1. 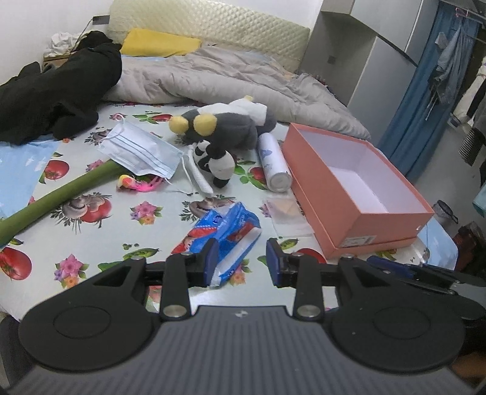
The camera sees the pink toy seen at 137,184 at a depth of 16.3 inches.
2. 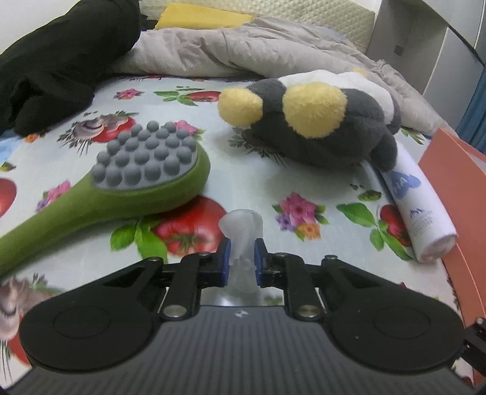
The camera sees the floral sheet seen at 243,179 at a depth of 9.6 inches.
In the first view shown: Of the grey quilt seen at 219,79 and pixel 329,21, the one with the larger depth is pixel 329,21.
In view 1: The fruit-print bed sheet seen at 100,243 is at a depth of 11.9 inches.
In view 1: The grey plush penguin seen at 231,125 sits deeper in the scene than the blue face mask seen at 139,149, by 2.6 inches.
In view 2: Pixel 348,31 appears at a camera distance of 52.3 inches.
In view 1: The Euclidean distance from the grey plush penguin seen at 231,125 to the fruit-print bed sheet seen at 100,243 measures 14.4 inches.
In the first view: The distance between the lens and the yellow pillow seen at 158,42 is 56.1 inches.
